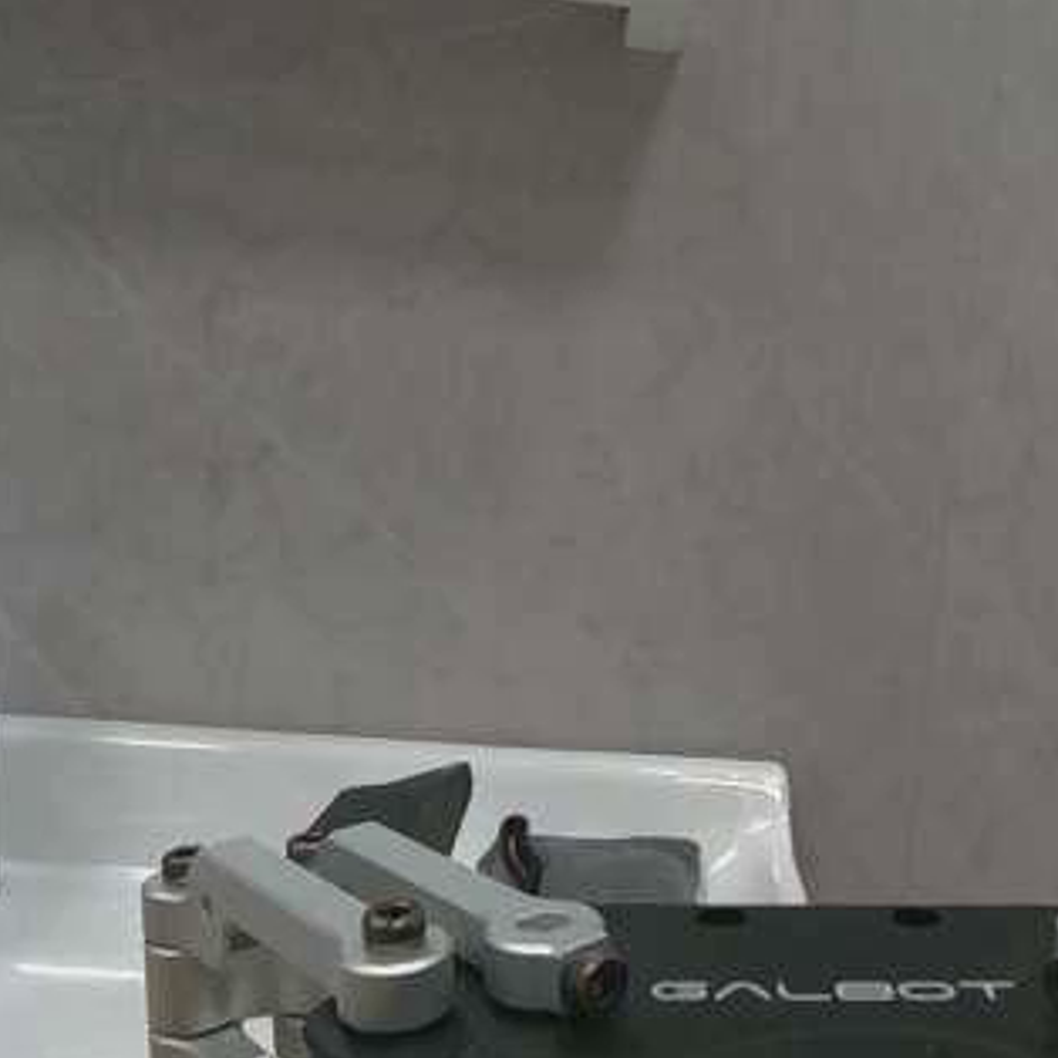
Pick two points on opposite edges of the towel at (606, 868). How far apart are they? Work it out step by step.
Real size ~ 10.2 cm
Edge pixels: (487, 853), (701, 880)
Apparent size = sqrt((701 - 487)**2 + (880 - 853)**2) = 216 px
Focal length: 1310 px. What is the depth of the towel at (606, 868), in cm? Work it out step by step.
Depth = focal length * real size / apparent size = 1310 * 10.2 / 216 = 61.9 cm
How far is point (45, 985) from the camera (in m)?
0.56
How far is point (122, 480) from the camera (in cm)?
64.7
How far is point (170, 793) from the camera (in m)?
0.65
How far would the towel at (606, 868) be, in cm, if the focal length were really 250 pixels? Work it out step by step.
Depth = focal length * real size / apparent size = 250 * 10.2 / 216 = 11.8 cm
